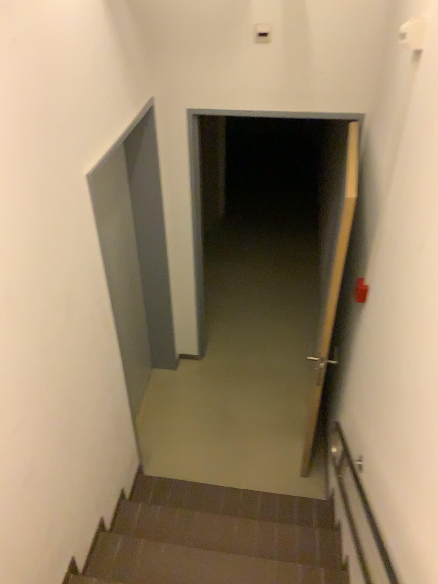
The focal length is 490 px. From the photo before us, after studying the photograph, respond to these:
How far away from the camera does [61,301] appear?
176 cm

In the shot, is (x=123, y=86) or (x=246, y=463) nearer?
(x=123, y=86)

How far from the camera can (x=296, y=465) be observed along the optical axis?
3.21m

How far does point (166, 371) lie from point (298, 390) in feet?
3.44

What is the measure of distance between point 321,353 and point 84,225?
1387mm

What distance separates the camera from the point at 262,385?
3793 mm

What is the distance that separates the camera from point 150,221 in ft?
10.4

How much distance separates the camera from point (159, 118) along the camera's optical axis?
2838 millimetres

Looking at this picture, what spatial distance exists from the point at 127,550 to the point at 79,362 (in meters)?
1.02

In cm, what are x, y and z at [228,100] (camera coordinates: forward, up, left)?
(272, 103, -6)

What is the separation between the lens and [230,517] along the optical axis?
2.63 meters

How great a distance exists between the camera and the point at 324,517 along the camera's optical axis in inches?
106

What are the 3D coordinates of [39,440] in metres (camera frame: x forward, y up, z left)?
(1.65, -0.52, 0.61)

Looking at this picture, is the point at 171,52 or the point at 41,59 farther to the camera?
the point at 171,52

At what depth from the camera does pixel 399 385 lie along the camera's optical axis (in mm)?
1579

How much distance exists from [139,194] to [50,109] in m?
1.48

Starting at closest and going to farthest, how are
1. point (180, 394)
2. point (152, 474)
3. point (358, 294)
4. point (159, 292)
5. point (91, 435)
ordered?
1. point (91, 435)
2. point (358, 294)
3. point (152, 474)
4. point (159, 292)
5. point (180, 394)

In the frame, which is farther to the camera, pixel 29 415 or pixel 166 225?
pixel 166 225

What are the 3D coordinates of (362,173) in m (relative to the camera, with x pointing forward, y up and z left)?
(2.63, 0.61, -0.78)

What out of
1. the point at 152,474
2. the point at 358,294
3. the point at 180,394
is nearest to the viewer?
the point at 358,294

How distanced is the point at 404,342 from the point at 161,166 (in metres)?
1.95

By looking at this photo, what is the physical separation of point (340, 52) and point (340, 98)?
8.8 inches

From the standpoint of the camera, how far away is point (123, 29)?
2182 millimetres
